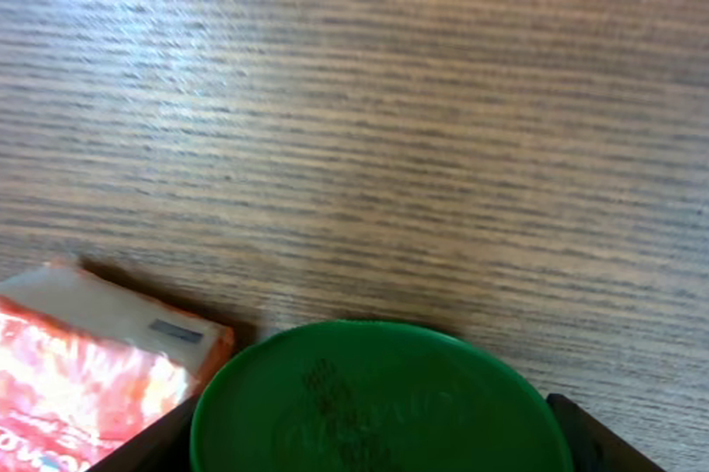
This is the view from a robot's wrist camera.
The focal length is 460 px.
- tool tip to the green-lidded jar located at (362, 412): 2.2 centimeters
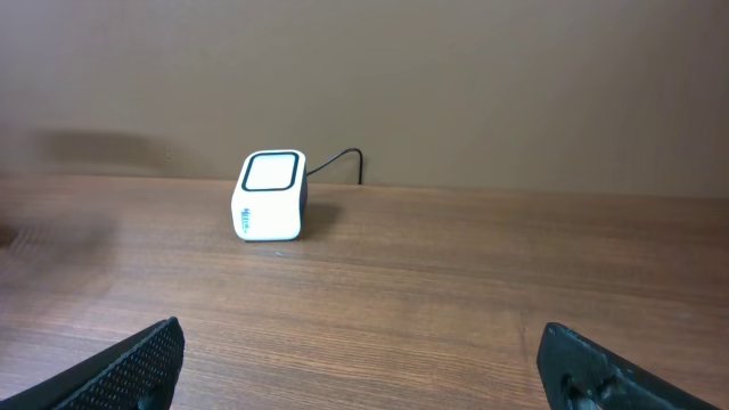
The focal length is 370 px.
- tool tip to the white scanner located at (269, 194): 40.7 centimeters
